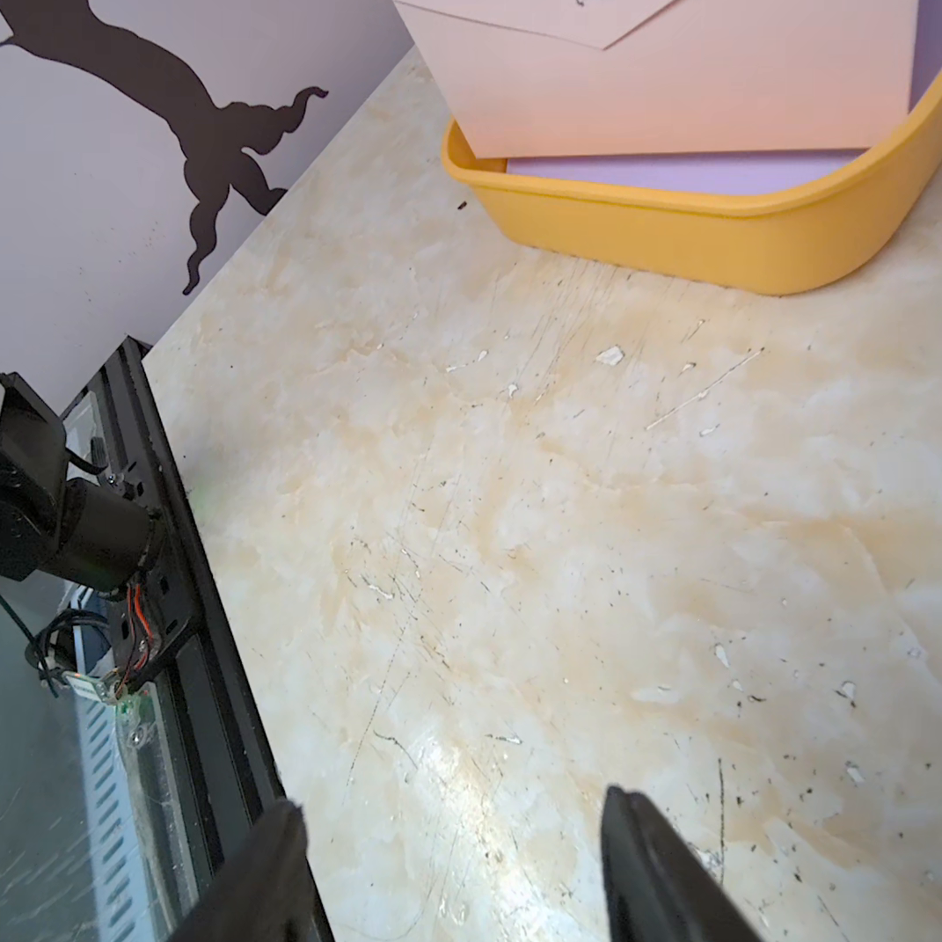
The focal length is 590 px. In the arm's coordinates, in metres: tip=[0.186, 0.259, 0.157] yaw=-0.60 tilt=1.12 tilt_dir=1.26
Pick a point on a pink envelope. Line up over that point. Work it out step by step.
Pink envelope: at (573, 69)
Where the gripper would land: (672, 868)
Error right in the picture ≈ 0.032 m (measured parallel to the ground, though from here the point appears left of the landing spot)
Error up in the picture ≈ 0.298 m
Picture right, in the arm's axes = (cos(yaw), sin(yaw)) = (cos(-0.60), sin(-0.60)) = (0.825, -0.565)
Picture up, in the arm's axes = (-sin(yaw), cos(yaw)) = (0.565, 0.825)
Move = error right × picture right + error up × picture up = 0.032 × (0.825, -0.565) + 0.298 × (0.565, 0.825) = (0.195, 0.228) m
Target = tip + move = (0.186, 0.259) + (0.195, 0.228) = (0.381, 0.487) m
Distance to move = √(0.195² + 0.228²) = 0.300 m
Lined up already (within 0.02 m)? 0.300 ≥ 0.02, so no
